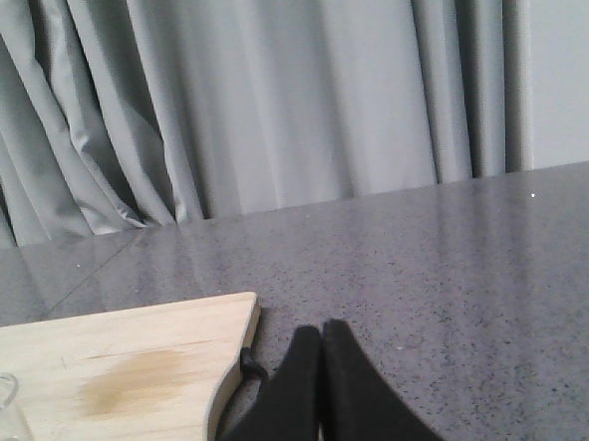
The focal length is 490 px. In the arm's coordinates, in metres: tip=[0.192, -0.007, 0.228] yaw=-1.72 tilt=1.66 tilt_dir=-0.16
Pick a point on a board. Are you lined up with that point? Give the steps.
Board: at (131, 387)
Spot straight below the gripper: below the image
Error right in the image ≈ -0.132 m
Error up in the image ≈ 0.153 m
Image right, in the arm's axes = (cos(yaw), sin(yaw)) = (cos(-1.72), sin(-1.72)) = (-0.149, -0.989)
Image up, in the arm's axes = (-sin(yaw), cos(yaw)) = (0.989, -0.149)
Move = error right × image right + error up × image up = -0.132 × (-0.149, -0.989) + 0.153 × (0.989, -0.149) = (0.171, 0.108) m
Goal = tip + move = (0.192, -0.007) + (0.171, 0.108) = (0.363, 0.101) m
Distance to move = √(0.171² + 0.108²) = 0.202 m
Lined up (within 0.02 m)? 0.202 ≥ 0.02, so no
